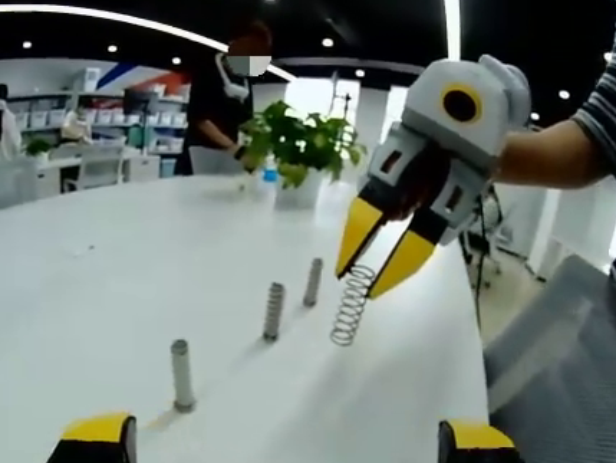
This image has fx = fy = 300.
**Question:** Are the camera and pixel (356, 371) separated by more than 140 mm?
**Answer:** yes

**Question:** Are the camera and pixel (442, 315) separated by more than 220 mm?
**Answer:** yes

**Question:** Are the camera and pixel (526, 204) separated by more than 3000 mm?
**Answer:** yes

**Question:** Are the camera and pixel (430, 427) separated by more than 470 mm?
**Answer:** no

